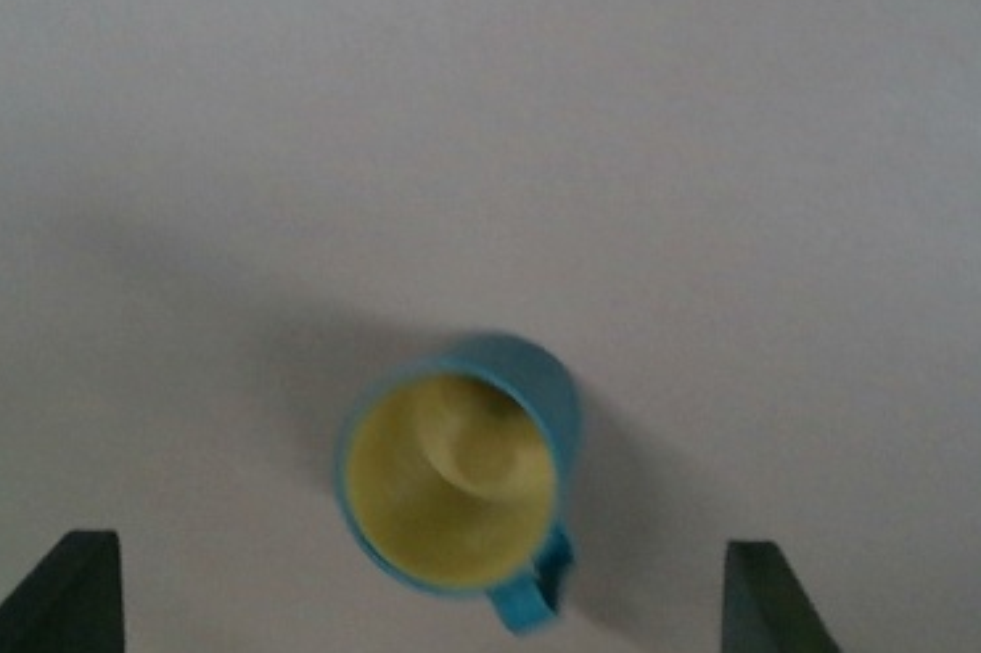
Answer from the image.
how far forward along the approach axis is the cup at 456,458 relative to the finger tips
Use centimeters. Just the number.
26.1
does the gripper's pointing line pass within 2.9 centimetres of the cup at 456,458
(yes/no)
No.
